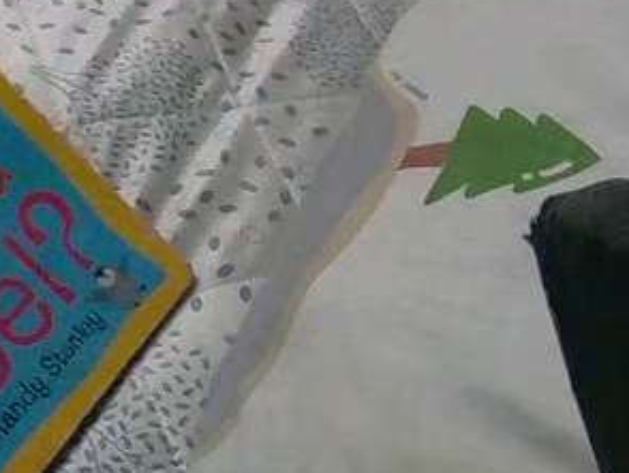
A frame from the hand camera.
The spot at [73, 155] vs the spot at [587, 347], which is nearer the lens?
spot at [587, 347]

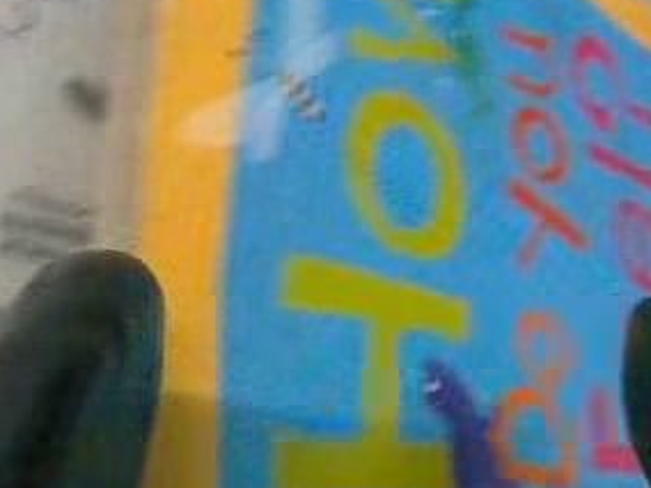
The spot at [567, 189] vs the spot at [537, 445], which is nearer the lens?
spot at [537, 445]

